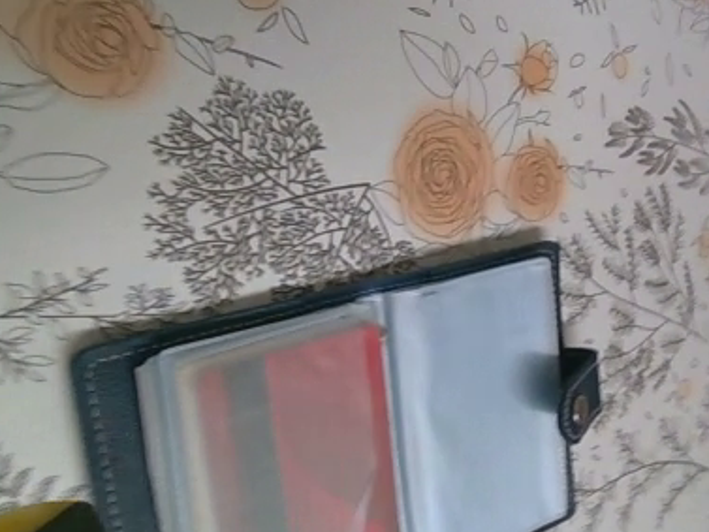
<question>What distance is the point at (27, 94) from the camera at? No need to be exact.</question>
<answer>6 in</answer>
<question>The point at (149, 14) is how far from the camera? No need to be exact.</question>
<answer>7 in</answer>
<question>Say the depth of the point at (405, 140). No need to be exact.</question>
<answer>9 in</answer>
